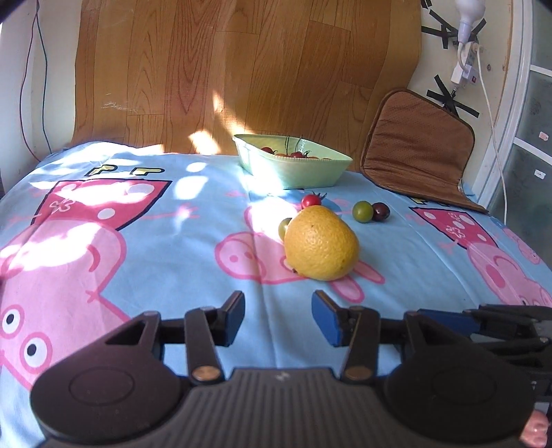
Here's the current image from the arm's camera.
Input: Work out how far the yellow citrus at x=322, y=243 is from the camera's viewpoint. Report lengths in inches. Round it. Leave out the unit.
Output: 8
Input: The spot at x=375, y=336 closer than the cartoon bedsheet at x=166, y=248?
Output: yes
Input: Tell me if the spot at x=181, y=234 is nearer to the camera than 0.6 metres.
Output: yes
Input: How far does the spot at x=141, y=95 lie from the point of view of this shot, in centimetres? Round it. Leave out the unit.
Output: 42
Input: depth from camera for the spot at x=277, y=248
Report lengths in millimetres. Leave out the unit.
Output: 254
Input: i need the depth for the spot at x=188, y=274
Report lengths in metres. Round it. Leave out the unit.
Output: 0.20
